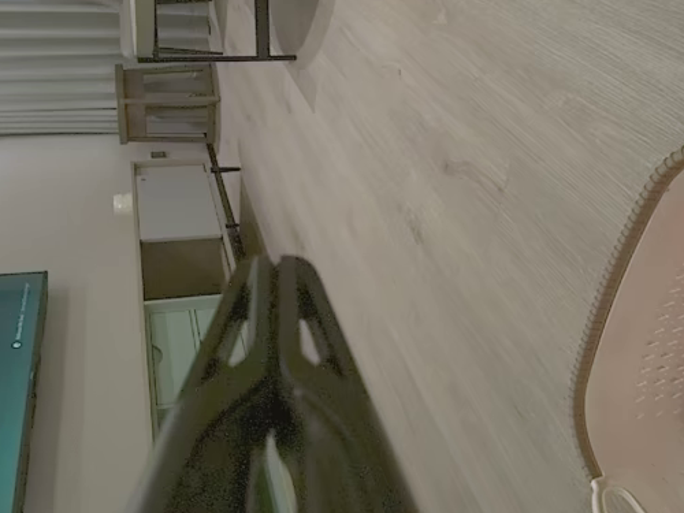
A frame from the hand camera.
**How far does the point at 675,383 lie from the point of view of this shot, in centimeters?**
From the lens, the point at 675,383 is about 54.7 centimeters away.

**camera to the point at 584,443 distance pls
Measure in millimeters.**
Looking through the camera, the point at 584,443 is about 555 millimeters away.

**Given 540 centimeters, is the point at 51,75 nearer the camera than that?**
yep

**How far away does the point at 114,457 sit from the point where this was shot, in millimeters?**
The estimated depth of the point at 114,457 from the camera is 2372 millimeters.

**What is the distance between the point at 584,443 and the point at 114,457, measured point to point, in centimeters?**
The Euclidean distance from the point at 584,443 to the point at 114,457 measures 213.2 centimeters.

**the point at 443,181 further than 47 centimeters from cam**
yep

